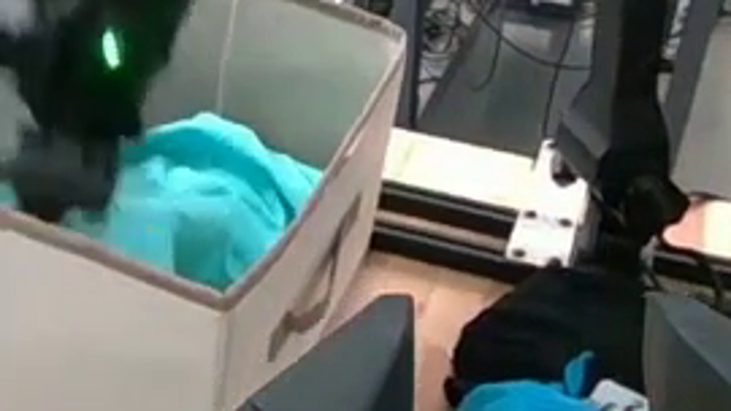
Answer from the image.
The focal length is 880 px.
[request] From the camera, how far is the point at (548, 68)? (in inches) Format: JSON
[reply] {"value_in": 100.0}
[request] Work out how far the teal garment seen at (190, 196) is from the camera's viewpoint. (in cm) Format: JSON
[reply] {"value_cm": 55.3}
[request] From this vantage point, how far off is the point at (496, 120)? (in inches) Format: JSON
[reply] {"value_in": 90.9}
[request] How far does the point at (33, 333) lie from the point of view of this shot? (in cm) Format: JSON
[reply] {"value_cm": 46.0}
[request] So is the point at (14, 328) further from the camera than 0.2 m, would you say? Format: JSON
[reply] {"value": true}
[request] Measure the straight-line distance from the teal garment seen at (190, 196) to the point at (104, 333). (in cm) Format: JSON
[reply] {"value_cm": 13.2}
